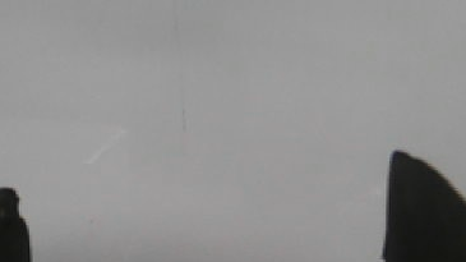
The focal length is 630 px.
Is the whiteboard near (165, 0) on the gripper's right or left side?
left
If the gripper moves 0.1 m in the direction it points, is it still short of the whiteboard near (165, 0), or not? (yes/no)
Yes.
